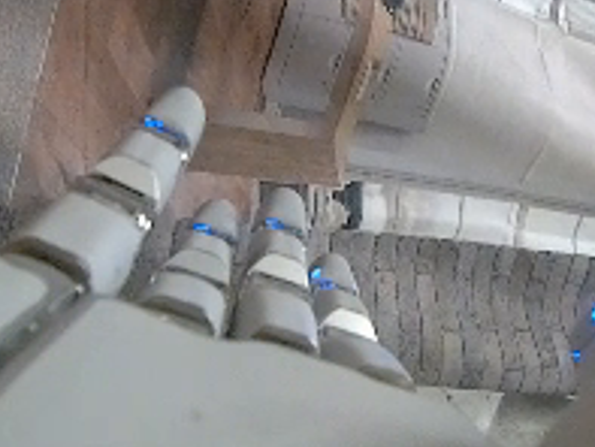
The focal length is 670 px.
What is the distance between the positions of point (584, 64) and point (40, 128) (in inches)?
19.00

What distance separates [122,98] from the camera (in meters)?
0.539

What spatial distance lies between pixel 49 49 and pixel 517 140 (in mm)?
400

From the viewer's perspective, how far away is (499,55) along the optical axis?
0.577 m

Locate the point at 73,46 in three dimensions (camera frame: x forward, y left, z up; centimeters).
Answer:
(51.6, 15.8, 12.1)

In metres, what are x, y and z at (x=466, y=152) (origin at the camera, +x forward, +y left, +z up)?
(0.612, -0.162, 0.063)

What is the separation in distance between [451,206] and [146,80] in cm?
29.8

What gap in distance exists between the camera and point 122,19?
0.517 metres

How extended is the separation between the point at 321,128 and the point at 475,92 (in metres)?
0.141

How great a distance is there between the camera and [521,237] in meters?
0.666

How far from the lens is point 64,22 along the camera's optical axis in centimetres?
50.9

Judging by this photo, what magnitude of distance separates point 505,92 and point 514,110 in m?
0.020

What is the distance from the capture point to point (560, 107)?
607 mm

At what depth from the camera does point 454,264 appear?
656mm

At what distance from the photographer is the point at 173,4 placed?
0.517 m

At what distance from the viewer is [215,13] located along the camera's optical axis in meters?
0.520

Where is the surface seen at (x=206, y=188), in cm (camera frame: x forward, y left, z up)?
(57.1, 7.0, 2.8)

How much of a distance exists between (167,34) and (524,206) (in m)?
0.373
